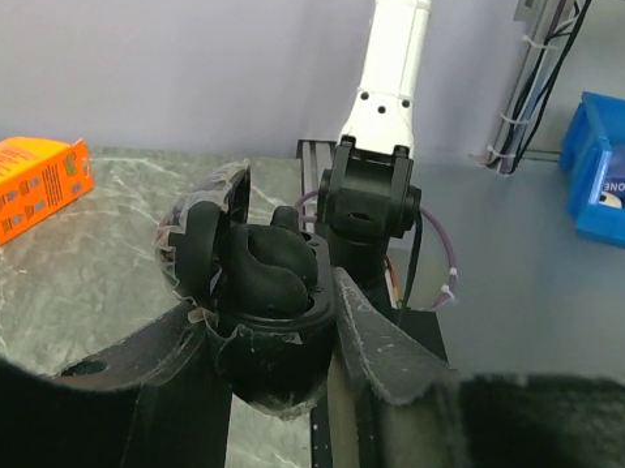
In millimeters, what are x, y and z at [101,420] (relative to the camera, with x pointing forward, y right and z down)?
(33, -14, 12)

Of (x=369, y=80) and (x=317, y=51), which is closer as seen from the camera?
(x=369, y=80)

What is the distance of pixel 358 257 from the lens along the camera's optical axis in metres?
0.483

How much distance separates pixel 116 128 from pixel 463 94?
1.659ft

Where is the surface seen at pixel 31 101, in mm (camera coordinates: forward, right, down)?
(705, -397, -188)

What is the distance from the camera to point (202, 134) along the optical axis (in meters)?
0.747

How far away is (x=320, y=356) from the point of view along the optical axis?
0.084 metres

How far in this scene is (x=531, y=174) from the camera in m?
0.752

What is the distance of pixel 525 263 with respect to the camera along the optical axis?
582mm

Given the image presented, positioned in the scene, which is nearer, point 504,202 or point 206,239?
point 206,239

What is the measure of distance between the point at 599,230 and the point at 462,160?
0.220 metres

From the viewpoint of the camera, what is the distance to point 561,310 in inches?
20.70

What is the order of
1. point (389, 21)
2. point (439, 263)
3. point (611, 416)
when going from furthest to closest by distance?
point (439, 263) → point (389, 21) → point (611, 416)

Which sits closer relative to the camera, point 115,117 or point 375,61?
point 375,61

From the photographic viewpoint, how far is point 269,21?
65.2 cm

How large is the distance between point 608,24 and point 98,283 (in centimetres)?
72.8

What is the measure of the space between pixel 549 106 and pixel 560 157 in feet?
0.271

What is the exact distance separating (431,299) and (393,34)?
259 millimetres

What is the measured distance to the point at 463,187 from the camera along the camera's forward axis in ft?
2.313

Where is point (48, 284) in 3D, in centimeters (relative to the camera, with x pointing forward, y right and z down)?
(48.8, -25.4, 4.9)

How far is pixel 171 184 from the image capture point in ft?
2.111

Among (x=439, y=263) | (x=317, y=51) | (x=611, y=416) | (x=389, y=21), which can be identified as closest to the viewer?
(x=611, y=416)

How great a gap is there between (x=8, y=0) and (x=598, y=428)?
0.777 m
